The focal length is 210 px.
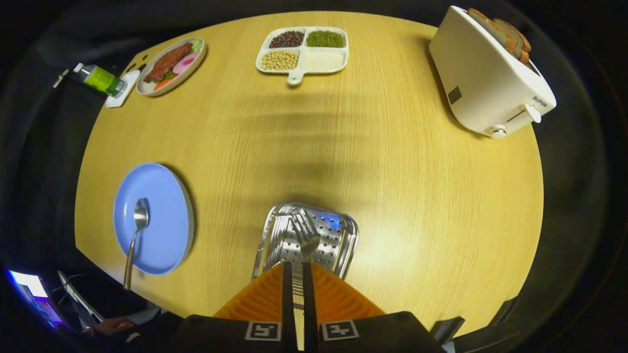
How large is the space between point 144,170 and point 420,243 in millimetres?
440

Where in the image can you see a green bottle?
(100, 79)

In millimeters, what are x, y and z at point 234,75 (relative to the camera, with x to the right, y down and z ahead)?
(-141, -215, 328)

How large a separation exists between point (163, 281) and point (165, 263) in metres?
0.06

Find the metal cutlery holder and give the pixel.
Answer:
[331,239]

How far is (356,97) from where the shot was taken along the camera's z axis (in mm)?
284

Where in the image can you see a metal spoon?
(141,216)

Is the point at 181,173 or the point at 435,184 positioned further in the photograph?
the point at 181,173

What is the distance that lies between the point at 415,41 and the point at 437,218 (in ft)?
1.23

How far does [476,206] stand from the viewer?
230 mm

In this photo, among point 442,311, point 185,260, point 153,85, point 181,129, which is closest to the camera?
point 442,311

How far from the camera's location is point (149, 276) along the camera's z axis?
0.27 meters

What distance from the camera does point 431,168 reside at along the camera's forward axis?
249 mm

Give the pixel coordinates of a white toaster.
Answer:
(484,76)

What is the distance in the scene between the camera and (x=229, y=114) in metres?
0.31

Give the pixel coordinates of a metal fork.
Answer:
(304, 238)

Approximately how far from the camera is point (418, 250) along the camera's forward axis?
230 millimetres

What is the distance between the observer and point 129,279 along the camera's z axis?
216 mm

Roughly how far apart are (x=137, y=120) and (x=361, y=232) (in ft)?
1.69

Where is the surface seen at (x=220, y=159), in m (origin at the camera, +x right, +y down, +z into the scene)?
(-0.137, -0.031, 0.291)

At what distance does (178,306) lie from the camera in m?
0.25

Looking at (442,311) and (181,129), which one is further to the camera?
(181,129)
